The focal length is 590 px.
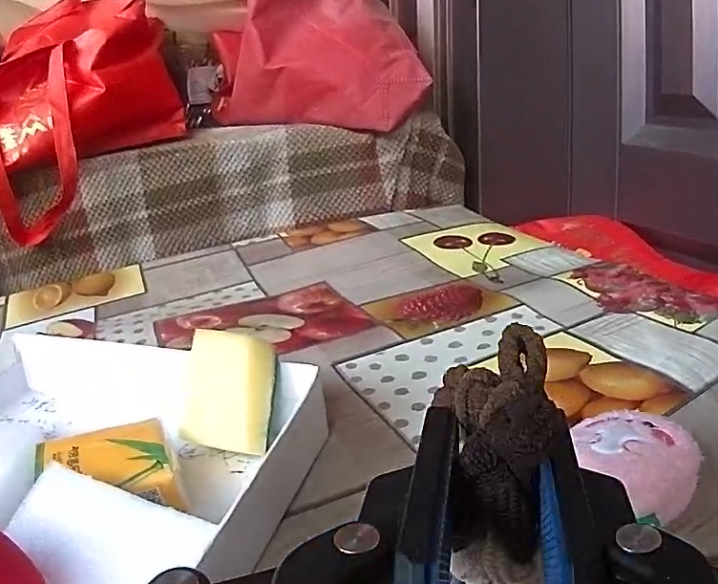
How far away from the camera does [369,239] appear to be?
622 millimetres

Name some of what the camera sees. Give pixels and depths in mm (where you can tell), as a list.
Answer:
- yellow packet [117, 462]: 247 mm
- yellow sponge [229, 392]: 283 mm
- brown knotted rope [504, 428]

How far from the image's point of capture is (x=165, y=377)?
1.062 feet

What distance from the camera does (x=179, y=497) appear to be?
24.9 centimetres

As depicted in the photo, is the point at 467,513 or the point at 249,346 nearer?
the point at 467,513

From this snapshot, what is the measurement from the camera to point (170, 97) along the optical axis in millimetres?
734

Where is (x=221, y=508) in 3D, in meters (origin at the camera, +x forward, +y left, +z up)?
(0.256, 0.067, -0.098)

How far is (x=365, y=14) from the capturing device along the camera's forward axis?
0.737 m

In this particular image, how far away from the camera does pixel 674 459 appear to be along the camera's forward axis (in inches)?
7.87

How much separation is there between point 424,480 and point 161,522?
5.65 inches

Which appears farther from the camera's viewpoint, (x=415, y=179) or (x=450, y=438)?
(x=415, y=179)

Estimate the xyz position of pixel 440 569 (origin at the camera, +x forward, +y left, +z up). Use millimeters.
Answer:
(78, -10, -40)

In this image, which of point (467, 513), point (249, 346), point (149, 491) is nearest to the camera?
point (467, 513)

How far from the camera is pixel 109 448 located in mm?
256

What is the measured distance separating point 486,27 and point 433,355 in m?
0.595

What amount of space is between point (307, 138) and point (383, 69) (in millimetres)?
132

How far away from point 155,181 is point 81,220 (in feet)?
0.358

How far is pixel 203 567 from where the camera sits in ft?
0.580
